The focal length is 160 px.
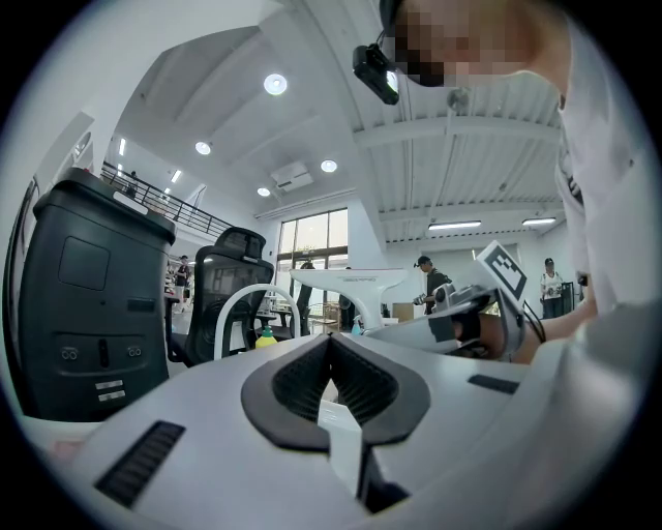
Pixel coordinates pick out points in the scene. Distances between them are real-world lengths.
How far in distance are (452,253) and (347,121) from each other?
4360 mm

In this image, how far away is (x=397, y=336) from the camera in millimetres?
109

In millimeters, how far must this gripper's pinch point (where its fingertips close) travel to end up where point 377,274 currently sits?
87

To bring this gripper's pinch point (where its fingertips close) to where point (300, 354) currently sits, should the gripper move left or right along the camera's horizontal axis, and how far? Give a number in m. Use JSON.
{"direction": "left", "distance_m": 0.024}

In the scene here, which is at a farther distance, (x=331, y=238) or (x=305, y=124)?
(x=331, y=238)

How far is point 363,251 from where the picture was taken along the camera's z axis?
4688mm

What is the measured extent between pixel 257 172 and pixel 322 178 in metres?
2.17

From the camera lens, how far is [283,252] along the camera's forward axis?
6007 mm

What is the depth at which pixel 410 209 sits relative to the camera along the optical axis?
2.88 meters

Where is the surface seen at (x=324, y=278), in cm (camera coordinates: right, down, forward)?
(-0.6, 1.8, 15.9)

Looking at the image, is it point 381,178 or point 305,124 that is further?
point 305,124

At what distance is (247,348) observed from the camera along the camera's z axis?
0.76 metres

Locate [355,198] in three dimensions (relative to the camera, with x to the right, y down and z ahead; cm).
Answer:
(88.6, -218.3, 513.0)

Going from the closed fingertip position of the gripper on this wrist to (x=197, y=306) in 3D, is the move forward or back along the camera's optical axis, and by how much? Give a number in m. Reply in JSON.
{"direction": "forward", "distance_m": 0.493}

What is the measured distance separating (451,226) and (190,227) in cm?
693.3

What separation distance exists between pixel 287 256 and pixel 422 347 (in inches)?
237.79

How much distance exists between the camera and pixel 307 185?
17.141ft

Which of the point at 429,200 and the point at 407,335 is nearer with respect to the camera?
the point at 407,335

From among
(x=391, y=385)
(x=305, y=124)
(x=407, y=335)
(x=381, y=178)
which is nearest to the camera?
(x=391, y=385)

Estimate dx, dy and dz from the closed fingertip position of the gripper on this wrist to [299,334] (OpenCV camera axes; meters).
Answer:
(-0.089, 0.143, 0.280)

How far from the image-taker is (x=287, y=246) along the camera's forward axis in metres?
6.00

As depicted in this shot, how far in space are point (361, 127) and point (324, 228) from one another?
4.23 m

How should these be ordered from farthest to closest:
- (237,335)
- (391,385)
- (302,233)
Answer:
(302,233) > (237,335) > (391,385)

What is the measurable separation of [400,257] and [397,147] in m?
3.19

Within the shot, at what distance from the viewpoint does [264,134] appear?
3202 mm

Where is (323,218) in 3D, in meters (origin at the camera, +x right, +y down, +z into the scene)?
(-0.238, -1.586, 5.697)

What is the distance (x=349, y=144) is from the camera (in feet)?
4.72
